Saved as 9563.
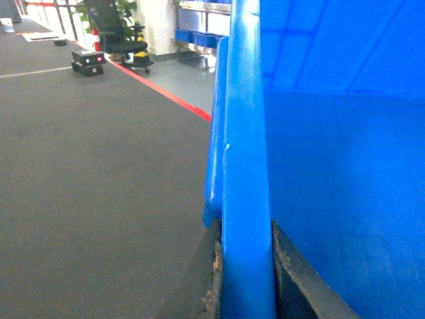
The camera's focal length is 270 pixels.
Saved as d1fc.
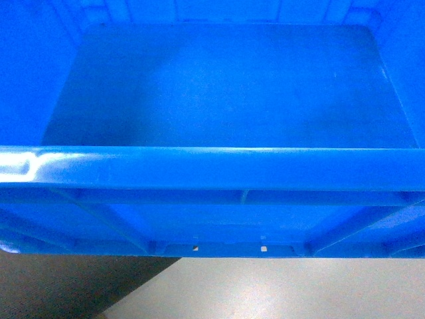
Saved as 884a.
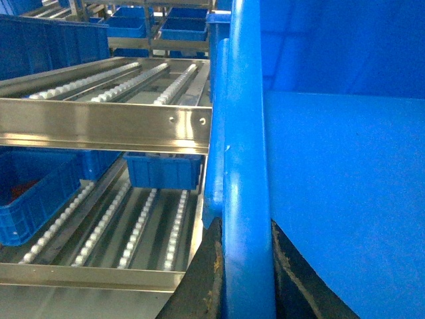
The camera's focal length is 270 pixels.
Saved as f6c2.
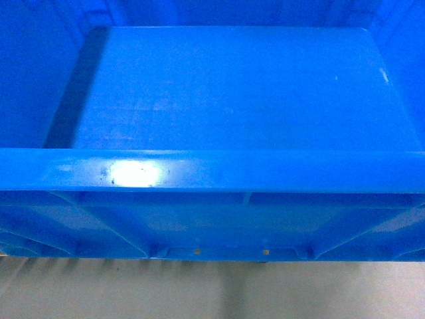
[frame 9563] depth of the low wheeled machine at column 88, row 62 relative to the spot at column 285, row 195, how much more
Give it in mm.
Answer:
799 mm.
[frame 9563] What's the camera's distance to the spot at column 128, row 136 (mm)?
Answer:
695 mm.
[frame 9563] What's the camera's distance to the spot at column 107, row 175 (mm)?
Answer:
549 mm.
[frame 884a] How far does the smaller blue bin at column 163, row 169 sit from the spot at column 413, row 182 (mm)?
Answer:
1084 mm.
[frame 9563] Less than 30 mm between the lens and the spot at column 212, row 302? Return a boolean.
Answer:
False
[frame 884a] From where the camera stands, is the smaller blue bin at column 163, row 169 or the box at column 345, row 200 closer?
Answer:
The box.
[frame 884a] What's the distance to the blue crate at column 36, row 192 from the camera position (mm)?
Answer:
937 mm.
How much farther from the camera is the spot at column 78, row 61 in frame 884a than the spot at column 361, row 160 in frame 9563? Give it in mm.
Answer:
787 mm.
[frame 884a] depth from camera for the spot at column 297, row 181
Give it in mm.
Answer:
259 mm.
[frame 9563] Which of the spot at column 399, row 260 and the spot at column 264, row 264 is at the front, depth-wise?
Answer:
The spot at column 264, row 264.
